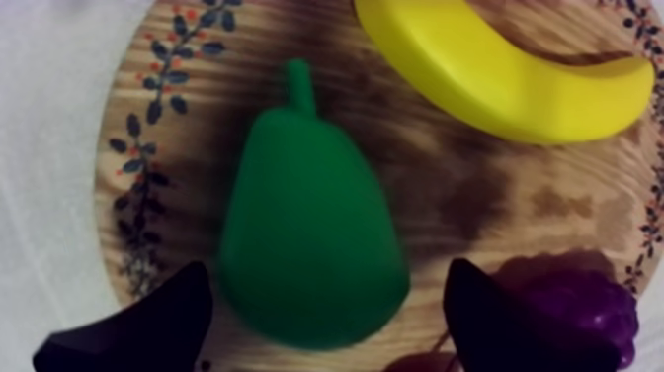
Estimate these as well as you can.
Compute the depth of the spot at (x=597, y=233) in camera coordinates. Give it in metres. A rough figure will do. 0.17m
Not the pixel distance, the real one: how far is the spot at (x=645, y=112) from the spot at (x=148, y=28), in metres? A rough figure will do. 0.22m
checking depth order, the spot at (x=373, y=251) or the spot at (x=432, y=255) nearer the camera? The spot at (x=373, y=251)
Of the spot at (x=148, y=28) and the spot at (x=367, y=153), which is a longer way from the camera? The spot at (x=367, y=153)
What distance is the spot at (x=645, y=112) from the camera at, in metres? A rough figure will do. 0.15m
